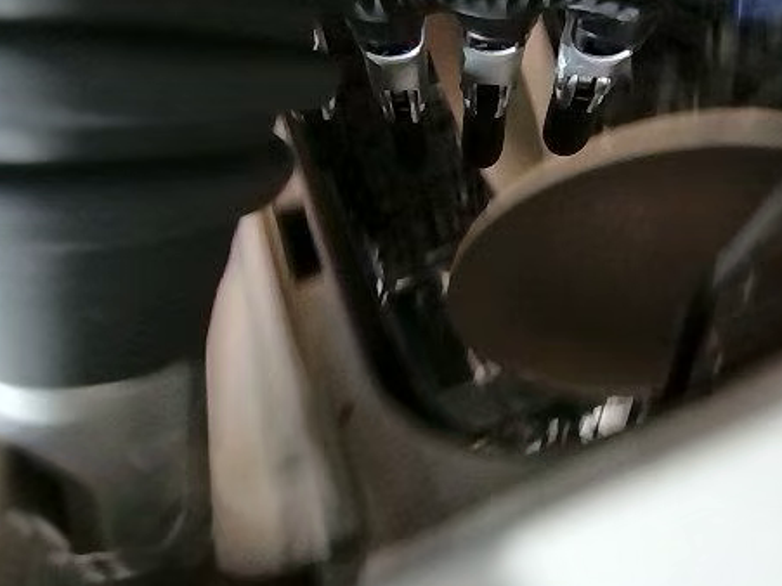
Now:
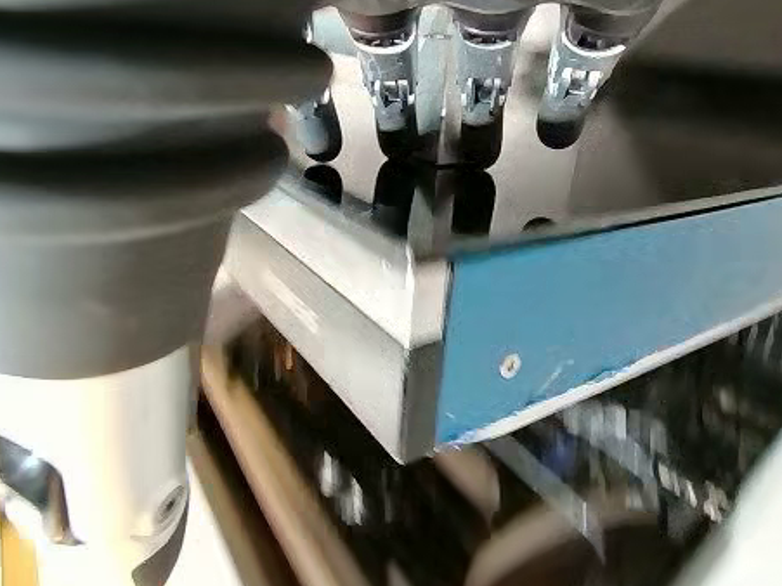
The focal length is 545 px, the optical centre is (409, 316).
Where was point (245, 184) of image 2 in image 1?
on the gripper
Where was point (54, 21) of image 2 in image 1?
on the gripper
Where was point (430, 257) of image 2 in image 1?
moved
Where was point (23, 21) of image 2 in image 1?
on the gripper
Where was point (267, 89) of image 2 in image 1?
on the gripper
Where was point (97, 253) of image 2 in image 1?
on the gripper
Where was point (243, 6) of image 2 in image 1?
on the gripper
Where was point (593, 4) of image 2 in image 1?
on the gripper
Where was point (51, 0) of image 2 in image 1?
on the gripper
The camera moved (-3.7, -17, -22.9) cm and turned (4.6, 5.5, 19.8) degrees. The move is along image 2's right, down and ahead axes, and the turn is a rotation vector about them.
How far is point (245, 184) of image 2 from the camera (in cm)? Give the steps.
In image 1: it moves with the camera, so can't triangulate
Depth by eye ≈ 6.6 cm
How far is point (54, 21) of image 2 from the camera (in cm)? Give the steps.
In image 1: it moves with the camera, so can't triangulate
Depth by eye ≈ 4.8 cm
